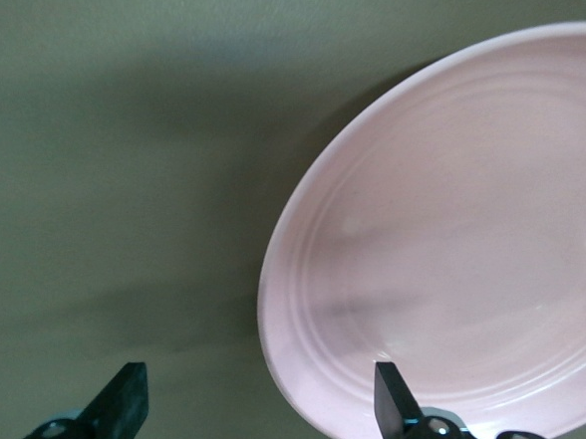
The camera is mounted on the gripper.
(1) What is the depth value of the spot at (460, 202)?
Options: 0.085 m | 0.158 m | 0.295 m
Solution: 0.158 m
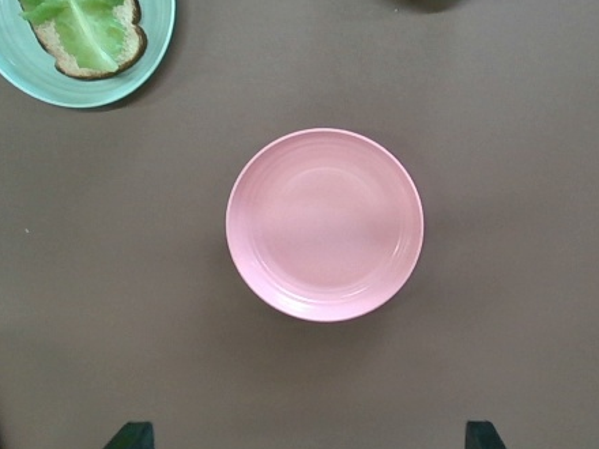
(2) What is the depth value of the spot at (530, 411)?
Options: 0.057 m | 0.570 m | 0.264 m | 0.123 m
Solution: 0.570 m
